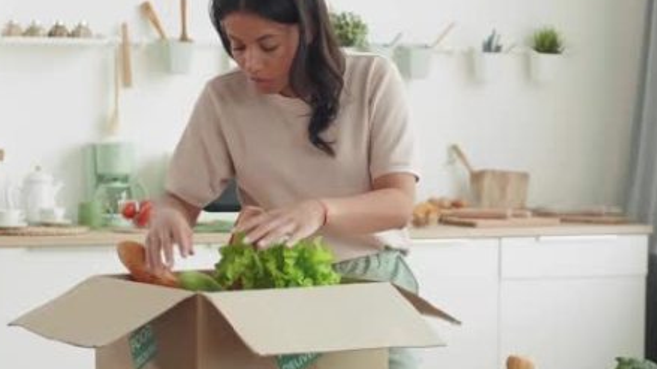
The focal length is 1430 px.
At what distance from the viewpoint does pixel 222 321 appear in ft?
5.58

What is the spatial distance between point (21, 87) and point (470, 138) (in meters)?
1.63

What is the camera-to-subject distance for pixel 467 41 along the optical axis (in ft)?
17.3

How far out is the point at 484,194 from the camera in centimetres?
512

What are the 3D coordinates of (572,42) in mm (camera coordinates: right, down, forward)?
(923, -538, 5381)

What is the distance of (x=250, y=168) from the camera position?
2.26 meters

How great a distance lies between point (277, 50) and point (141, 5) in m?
2.82

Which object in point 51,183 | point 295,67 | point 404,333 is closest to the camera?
point 404,333

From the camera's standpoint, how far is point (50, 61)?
4.86 m

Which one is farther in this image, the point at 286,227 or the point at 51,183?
the point at 51,183

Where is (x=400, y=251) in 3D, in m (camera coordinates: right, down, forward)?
(0.12, 0.11, 2.32)

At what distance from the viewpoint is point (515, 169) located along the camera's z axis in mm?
5348

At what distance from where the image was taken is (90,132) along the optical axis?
4897 millimetres

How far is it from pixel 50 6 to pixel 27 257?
993 millimetres

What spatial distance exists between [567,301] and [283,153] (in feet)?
9.02

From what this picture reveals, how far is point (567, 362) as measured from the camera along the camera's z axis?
480 centimetres

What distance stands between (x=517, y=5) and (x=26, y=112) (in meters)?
1.83

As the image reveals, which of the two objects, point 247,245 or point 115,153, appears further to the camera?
point 115,153

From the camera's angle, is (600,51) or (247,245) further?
(600,51)

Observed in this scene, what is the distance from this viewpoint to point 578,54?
5385mm

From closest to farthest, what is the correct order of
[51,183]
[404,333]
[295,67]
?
[404,333]
[295,67]
[51,183]

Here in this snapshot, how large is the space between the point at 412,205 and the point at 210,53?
290 cm

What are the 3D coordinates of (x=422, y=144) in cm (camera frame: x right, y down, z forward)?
(34, -15, 523)
